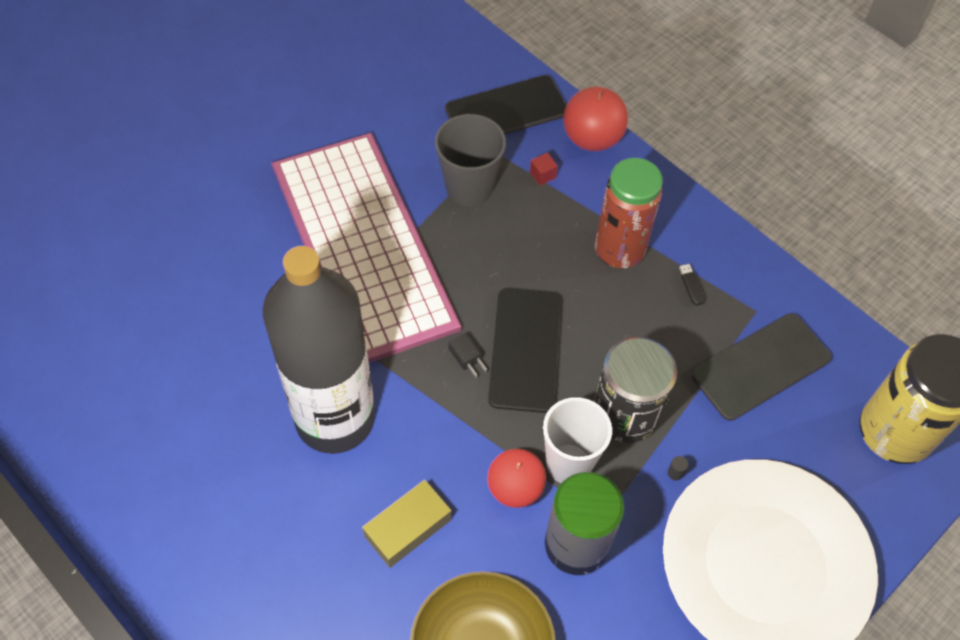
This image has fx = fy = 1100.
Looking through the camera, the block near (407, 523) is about 1.11 m away.
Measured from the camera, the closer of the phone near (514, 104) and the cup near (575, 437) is the cup.
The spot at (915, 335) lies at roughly 2.07 m from the camera.
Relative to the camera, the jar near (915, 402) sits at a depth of 1.08 m.
